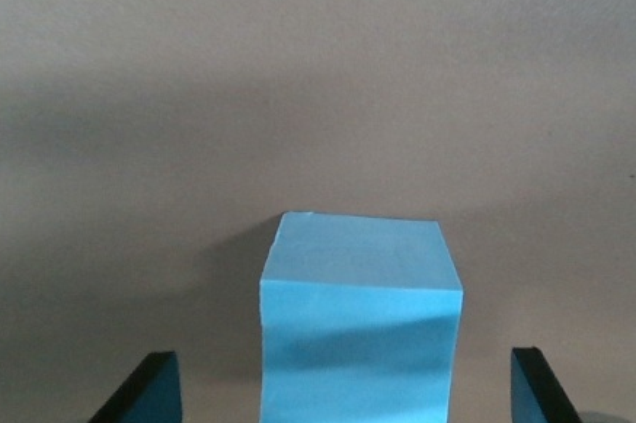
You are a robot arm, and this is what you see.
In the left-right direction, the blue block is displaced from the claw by 4 mm to the right.
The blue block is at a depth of 164 mm.
